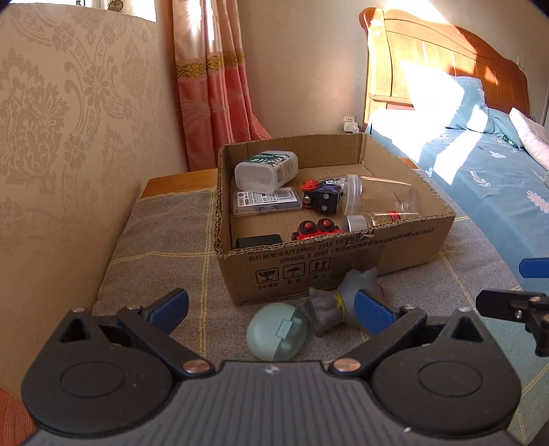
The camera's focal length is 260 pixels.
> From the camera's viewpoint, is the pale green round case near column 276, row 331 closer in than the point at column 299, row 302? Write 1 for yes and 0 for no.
1
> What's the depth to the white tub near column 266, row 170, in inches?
12.9 in
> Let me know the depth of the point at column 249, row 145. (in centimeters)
39.5 cm
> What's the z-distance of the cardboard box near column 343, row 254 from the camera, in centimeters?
22.5 cm
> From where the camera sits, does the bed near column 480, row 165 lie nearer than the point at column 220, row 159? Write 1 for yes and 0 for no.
0
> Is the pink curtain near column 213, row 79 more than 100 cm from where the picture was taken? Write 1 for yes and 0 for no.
0
